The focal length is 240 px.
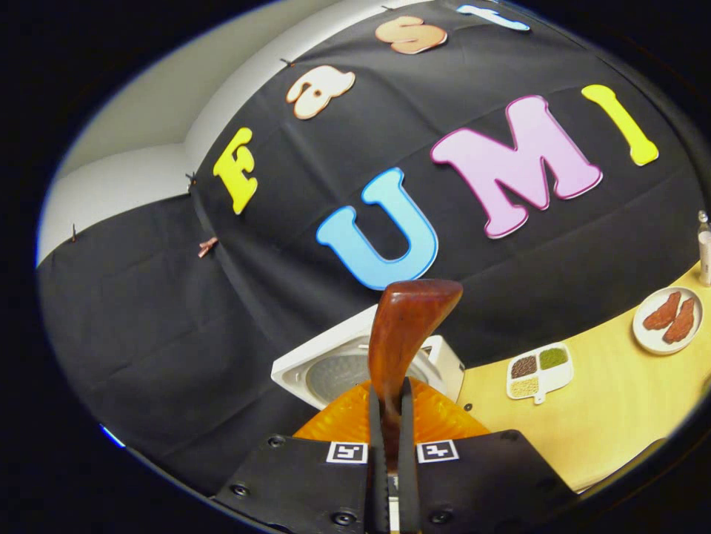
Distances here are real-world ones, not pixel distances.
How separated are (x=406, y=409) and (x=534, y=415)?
1.472ft

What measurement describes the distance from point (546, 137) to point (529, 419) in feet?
2.31

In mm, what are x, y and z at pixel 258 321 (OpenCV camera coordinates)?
(-361, 221, 799)

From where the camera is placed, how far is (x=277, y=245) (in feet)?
2.38

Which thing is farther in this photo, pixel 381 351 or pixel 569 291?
pixel 569 291

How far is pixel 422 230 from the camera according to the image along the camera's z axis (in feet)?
1.86

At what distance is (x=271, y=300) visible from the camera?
76.6cm

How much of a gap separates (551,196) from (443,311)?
1.760 ft

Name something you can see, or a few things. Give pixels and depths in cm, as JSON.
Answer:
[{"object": "divided grain dish", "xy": [540, 368], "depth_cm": 36.6}, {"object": "wooden spoon", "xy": [402, 334], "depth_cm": 9.5}]

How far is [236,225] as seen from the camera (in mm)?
758

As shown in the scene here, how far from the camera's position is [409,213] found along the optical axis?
56.7 cm

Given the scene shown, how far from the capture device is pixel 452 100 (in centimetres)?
40.2

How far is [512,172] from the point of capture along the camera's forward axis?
0.41 m

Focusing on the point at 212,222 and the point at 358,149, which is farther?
the point at 212,222

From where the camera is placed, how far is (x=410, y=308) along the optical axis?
0.09 meters

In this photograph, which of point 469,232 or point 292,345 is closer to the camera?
point 469,232

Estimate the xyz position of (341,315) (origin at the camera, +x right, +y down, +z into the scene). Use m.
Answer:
(-0.046, 0.167, 0.711)

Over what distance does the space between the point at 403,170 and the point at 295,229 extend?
1.194 feet
